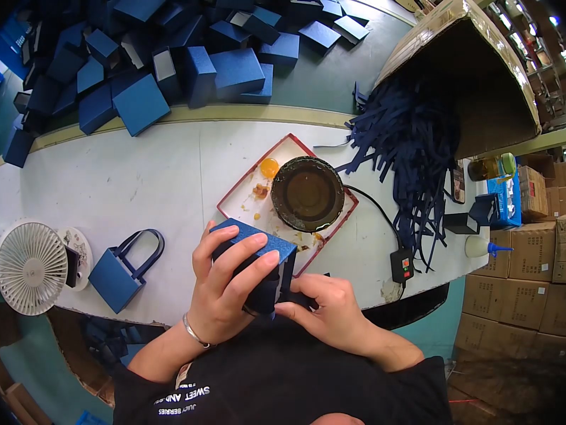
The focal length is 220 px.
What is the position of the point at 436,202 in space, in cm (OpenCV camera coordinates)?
(41.6, -2.8, 48.6)

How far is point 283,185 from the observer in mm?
324

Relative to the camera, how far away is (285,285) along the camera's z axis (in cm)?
24.8

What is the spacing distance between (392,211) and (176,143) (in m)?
0.479

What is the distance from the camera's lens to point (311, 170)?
0.335 m

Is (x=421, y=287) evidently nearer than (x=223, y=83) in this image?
No

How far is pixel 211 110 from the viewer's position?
14.95 inches

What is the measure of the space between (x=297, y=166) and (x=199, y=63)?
0.249 metres

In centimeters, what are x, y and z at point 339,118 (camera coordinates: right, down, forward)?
(12.4, -20.6, 43.8)

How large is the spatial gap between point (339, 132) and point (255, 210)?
0.789ft

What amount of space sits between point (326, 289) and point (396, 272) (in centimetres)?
30.2

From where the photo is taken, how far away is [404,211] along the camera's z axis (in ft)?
1.488

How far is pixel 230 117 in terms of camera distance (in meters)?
0.386

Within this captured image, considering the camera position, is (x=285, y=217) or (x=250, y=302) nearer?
(x=250, y=302)

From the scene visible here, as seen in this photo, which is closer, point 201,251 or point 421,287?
point 201,251

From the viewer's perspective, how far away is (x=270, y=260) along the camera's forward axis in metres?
0.187

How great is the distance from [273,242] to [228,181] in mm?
206

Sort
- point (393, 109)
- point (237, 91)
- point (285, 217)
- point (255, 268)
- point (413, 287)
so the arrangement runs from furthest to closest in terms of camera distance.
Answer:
point (413, 287), point (393, 109), point (237, 91), point (285, 217), point (255, 268)

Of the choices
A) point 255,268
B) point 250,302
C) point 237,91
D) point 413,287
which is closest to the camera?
point 255,268

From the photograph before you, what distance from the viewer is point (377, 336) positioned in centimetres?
23.0

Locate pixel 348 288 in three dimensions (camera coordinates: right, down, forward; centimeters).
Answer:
(7.5, 8.7, 23.2)

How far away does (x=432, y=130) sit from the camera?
17.04 inches

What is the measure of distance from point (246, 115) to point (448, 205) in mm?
595
